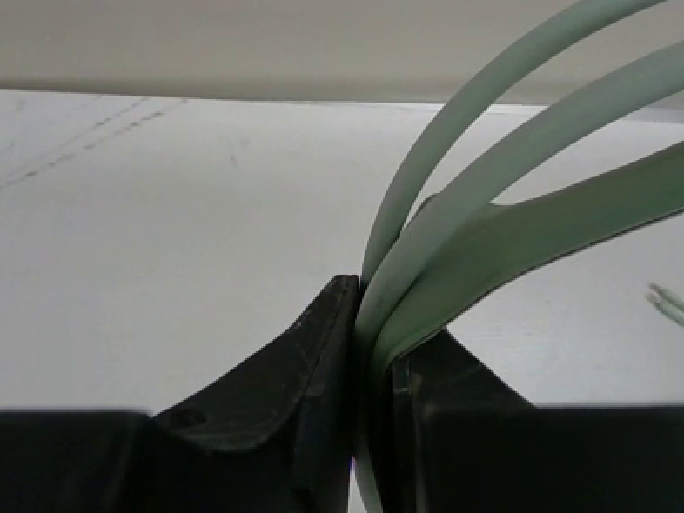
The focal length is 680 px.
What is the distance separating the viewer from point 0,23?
560 millimetres

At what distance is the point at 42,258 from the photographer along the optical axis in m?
0.60

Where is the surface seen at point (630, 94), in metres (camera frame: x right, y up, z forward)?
(0.043, 0.024, 0.096)

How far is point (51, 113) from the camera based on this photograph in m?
0.64

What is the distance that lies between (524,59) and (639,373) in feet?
1.92

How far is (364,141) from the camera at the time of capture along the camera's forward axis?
67.2cm

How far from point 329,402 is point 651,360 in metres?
0.64

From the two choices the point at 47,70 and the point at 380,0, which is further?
the point at 47,70

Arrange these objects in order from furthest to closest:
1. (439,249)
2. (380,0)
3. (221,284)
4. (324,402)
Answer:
(221,284) > (380,0) > (439,249) > (324,402)

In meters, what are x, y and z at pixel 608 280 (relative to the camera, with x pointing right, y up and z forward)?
(0.267, -0.025, 0.660)

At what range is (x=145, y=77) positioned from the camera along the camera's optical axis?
640 millimetres

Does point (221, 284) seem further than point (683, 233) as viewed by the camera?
No

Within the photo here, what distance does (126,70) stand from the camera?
2.064 ft

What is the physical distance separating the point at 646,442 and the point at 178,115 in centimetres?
66.0

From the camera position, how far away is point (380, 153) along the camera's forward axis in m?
0.67

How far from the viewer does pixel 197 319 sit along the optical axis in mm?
598

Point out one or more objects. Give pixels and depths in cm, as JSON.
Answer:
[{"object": "headband", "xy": [636, 195], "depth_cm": 9.3}]

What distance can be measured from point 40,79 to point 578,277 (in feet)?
1.76
